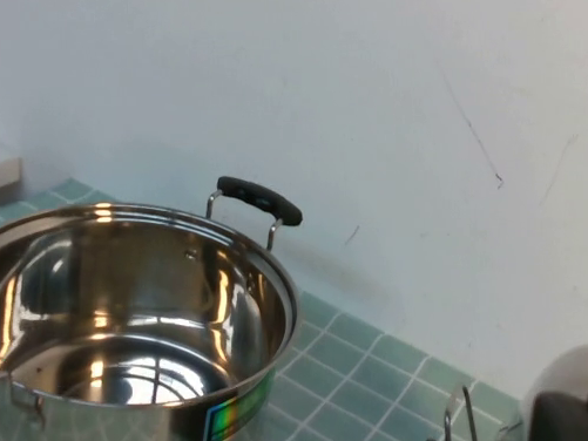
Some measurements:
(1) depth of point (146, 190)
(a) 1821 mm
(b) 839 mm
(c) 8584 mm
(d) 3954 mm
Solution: b
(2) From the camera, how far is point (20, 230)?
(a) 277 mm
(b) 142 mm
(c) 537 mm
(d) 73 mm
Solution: c
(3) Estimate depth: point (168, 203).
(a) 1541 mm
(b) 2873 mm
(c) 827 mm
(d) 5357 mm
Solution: c
